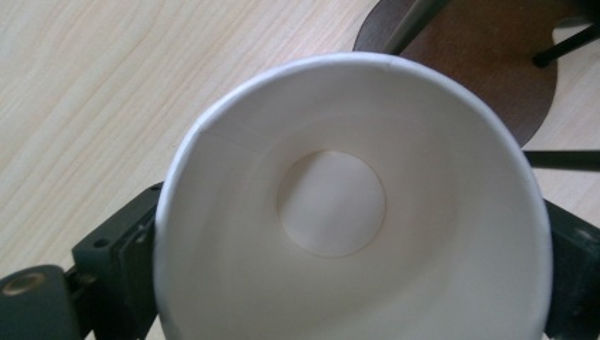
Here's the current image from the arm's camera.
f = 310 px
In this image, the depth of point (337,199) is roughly 16.1cm.
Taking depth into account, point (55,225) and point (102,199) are 3.3cm apart.
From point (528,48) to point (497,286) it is 14.4cm.
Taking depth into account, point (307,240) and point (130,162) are 11.1cm apart.
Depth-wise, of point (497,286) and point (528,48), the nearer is point (497,286).
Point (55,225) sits 18.0cm from the camera.
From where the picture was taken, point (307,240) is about 16.3cm away.
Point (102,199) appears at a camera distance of 17.8cm.
